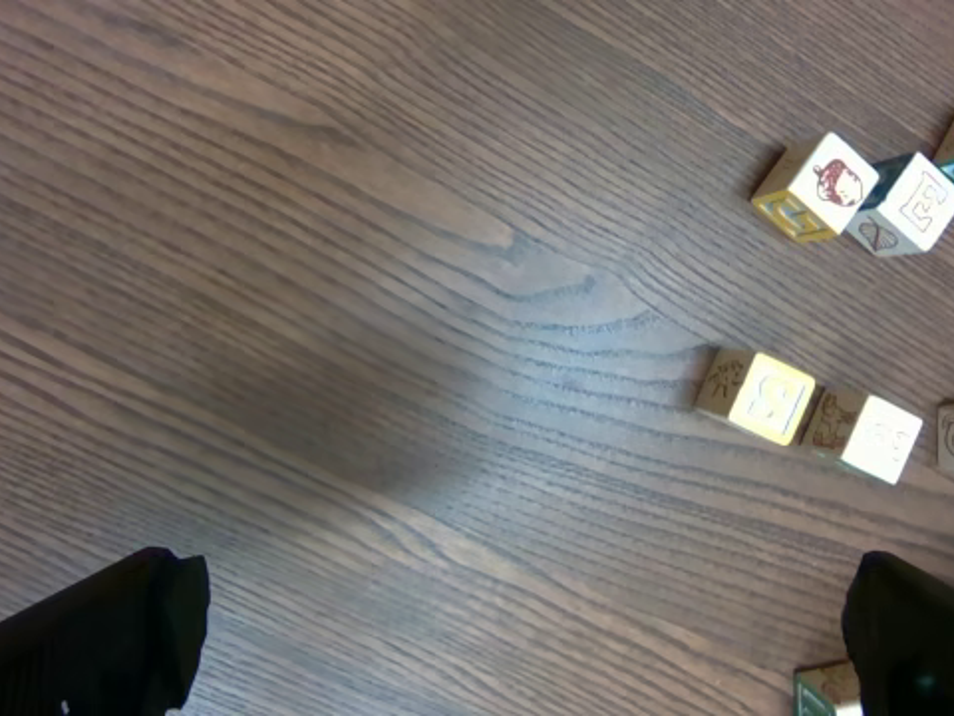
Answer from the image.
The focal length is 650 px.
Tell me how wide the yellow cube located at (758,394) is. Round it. About 4 cm.
